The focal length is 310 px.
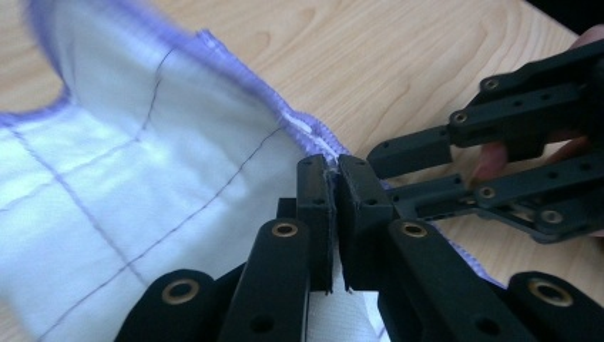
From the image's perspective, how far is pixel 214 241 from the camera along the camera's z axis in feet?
0.419

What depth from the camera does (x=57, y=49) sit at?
0.160 metres

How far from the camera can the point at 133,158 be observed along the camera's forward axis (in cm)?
14.8

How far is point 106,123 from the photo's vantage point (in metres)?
0.151

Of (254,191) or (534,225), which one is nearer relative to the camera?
(534,225)

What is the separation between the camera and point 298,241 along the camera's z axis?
0.225 feet

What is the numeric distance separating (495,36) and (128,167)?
0.311 m

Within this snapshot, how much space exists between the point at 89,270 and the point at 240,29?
0.544ft

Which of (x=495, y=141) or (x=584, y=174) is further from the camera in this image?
(x=495, y=141)

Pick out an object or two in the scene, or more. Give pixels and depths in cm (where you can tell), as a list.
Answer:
- cloth (143,164): 14.8 cm
- hem (314,140)

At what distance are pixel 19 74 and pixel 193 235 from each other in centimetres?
12.5

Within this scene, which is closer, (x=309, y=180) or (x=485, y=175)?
(x=309, y=180)

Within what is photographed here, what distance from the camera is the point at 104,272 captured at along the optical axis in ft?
0.403

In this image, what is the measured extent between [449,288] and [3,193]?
16.9 cm

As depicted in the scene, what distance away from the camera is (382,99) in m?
0.205

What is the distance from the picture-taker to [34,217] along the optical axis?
0.127 m

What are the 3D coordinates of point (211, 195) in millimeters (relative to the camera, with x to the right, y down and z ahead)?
(-42, 11, 142)

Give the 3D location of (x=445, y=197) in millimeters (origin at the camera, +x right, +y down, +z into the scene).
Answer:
(62, 11, 133)
